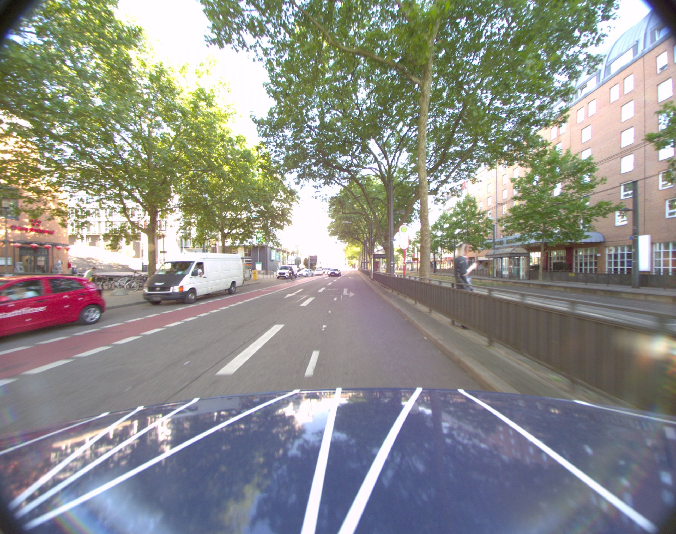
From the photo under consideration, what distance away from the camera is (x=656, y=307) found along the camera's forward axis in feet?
31.2

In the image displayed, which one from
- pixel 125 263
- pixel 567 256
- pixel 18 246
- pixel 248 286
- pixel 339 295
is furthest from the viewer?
pixel 125 263

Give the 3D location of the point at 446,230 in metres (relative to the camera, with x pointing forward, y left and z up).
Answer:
(43.59, -19.65, 7.18)

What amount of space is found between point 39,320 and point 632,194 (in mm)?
42862

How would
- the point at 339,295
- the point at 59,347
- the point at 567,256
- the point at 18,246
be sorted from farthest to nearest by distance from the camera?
the point at 567,256, the point at 18,246, the point at 339,295, the point at 59,347

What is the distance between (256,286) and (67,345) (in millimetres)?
16706

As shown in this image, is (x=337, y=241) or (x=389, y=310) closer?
(x=389, y=310)

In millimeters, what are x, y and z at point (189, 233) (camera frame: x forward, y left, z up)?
(28645, 18045, 4358)

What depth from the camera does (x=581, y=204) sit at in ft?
56.5

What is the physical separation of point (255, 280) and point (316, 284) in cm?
1037

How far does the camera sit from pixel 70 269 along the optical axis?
3173 cm

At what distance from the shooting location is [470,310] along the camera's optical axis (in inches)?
180

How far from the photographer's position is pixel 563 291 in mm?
15025

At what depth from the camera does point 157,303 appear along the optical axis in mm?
10178

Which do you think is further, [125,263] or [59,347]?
[125,263]

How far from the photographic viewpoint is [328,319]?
301 inches

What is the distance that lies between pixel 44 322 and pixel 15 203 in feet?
44.5

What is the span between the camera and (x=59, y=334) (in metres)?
6.42

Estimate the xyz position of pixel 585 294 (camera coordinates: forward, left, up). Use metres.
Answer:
(13.51, -14.00, -1.43)

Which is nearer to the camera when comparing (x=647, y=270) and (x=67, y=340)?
(x=67, y=340)

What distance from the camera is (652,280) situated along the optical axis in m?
13.2

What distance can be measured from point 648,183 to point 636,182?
4.00ft

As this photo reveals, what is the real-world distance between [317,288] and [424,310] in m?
12.3
